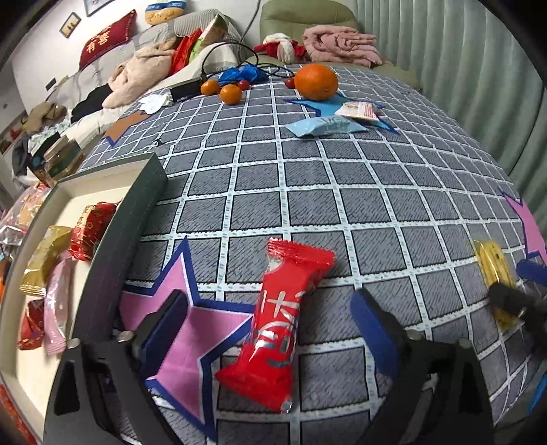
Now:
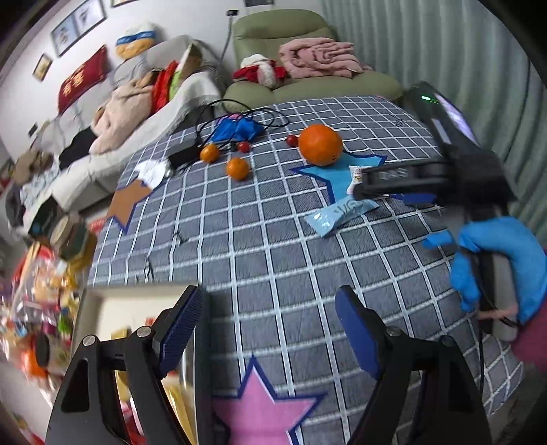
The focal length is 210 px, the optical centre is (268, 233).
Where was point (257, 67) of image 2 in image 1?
[278, 43]
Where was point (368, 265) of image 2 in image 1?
[349, 168]
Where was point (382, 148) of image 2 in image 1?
[381, 101]
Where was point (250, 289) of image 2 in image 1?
[208, 174]
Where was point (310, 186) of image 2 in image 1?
[298, 110]
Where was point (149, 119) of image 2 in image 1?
[166, 80]
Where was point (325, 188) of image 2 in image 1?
[314, 113]
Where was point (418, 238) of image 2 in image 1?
[413, 163]
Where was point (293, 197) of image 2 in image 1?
[279, 115]
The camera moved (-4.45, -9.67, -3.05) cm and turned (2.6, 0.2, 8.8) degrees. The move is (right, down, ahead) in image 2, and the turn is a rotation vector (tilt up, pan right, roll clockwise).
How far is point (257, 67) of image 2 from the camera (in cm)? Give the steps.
Match in image 1: (278, 43)
Lens distortion: too large to triangulate
Depth by eye: about 82.4 cm
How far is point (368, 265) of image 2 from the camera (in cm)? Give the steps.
Match in image 1: (349, 168)
Lens distortion: too large to triangulate
Depth by eye: about 21.0 cm
